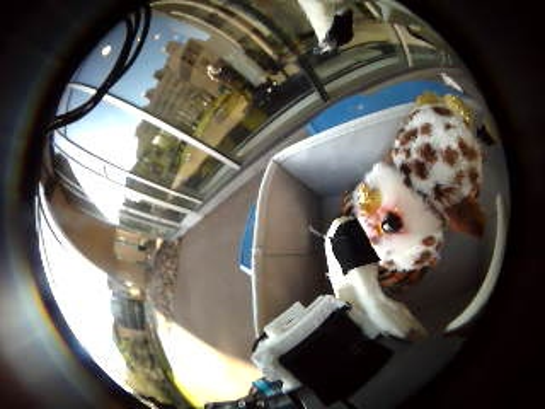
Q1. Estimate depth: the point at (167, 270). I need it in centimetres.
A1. about 325.7 cm

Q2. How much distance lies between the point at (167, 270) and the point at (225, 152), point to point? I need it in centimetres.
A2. about 446.7 cm

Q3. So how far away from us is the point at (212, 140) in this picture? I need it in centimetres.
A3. about 136.5 cm

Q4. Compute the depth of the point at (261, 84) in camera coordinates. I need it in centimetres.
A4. about 99.1 cm

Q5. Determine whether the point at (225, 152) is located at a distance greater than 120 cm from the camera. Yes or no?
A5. yes

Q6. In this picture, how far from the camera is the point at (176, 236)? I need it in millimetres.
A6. about 3294 mm

